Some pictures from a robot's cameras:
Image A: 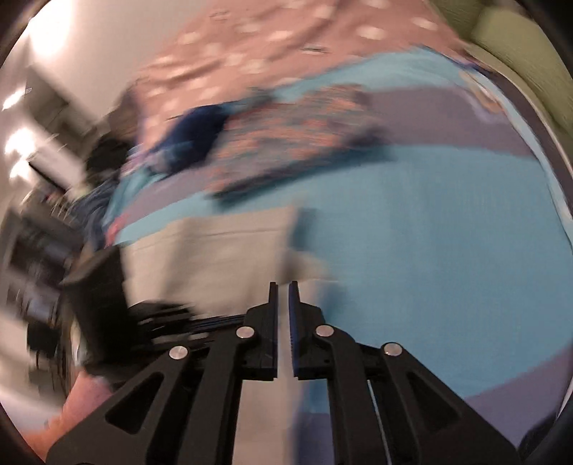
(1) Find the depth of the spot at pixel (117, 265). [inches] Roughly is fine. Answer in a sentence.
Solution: From where the picture was taken, the spot at pixel (117, 265) is about 6 inches away.
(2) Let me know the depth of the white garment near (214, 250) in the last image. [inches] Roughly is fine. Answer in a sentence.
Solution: The depth of the white garment near (214, 250) in the last image is 9 inches.
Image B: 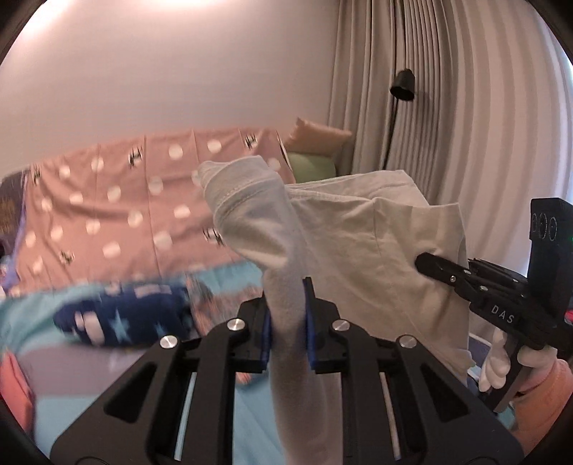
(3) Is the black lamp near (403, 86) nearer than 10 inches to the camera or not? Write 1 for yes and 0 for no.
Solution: 0
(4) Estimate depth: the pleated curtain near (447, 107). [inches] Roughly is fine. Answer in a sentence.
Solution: From the lens, the pleated curtain near (447, 107) is about 30 inches away.
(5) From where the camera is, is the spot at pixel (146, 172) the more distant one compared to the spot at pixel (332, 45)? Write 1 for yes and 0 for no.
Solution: 0
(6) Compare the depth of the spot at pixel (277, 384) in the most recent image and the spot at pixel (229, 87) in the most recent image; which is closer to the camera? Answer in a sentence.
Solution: Of the spot at pixel (277, 384) in the most recent image and the spot at pixel (229, 87) in the most recent image, nearest the camera position is the spot at pixel (277, 384) in the most recent image.
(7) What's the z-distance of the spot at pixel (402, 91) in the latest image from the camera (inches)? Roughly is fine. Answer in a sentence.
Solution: Measured from the camera, the spot at pixel (402, 91) in the latest image is 31 inches away.
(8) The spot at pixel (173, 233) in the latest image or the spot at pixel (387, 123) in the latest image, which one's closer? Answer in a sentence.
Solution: Out of the spot at pixel (387, 123) in the latest image and the spot at pixel (173, 233) in the latest image, closest to the camera is the spot at pixel (173, 233) in the latest image.
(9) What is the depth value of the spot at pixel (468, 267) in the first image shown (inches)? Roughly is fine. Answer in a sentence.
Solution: The z-distance from the camera to the spot at pixel (468, 267) in the first image shown is 5 inches.
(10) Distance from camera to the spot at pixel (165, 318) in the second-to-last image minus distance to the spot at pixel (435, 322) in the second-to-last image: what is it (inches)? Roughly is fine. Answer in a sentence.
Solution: How much farther the spot at pixel (165, 318) in the second-to-last image is than the spot at pixel (435, 322) in the second-to-last image from the camera: 2 inches.
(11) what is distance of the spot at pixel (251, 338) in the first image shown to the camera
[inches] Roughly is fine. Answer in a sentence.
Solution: Along the camera's viewing axis, the spot at pixel (251, 338) in the first image shown is 3 inches out.
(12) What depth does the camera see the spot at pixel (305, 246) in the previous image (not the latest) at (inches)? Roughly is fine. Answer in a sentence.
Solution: The spot at pixel (305, 246) in the previous image (not the latest) is at a depth of 8 inches.
